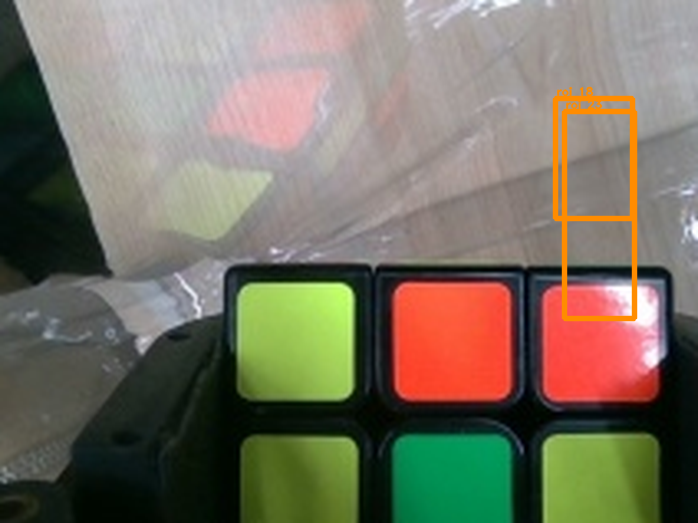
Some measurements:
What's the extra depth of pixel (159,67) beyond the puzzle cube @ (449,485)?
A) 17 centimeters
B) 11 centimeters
B
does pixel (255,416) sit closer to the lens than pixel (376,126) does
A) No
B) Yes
B
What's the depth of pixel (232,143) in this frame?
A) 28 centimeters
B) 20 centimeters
B
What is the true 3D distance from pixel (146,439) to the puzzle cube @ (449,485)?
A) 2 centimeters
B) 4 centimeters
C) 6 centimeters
B
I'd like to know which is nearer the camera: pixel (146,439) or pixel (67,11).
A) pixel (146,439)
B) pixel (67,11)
A
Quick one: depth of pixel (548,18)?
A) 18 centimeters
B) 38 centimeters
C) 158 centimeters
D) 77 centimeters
A
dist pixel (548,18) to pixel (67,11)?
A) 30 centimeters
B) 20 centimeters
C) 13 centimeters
C
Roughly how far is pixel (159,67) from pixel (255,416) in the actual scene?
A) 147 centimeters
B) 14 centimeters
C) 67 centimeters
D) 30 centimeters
B
